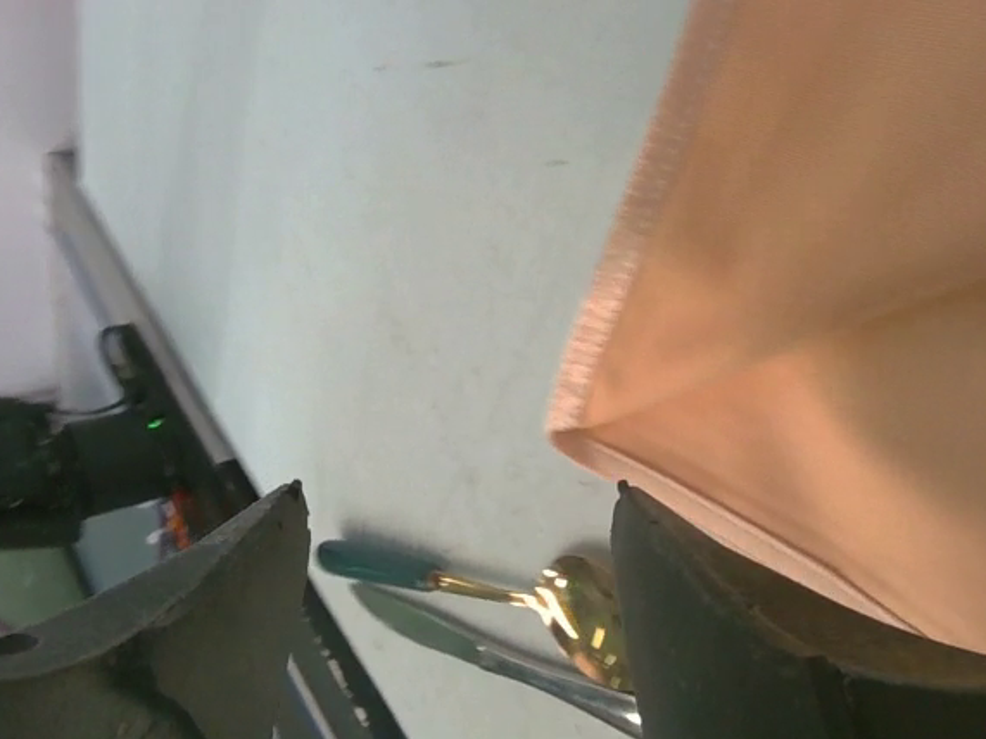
1. To help someone find the teal handle at (349, 560), should I tell them to look left of the spoon at (574, 594) in the image? Format: JSON
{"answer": "yes"}
2. Seen from the wrist camera, if the arm fetches the teal handle at (349, 560) and brings it back to the gripper's starting point, is the trip out a move to the left? Format: JSON
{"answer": "yes"}
3. If the true camera distance of the spoon at (574, 594) were mistakenly recorded as the distance of the teal handle at (349, 560), would the recorded value for the teal handle at (349, 560) be too high or too low? Format: JSON
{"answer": "too low"}
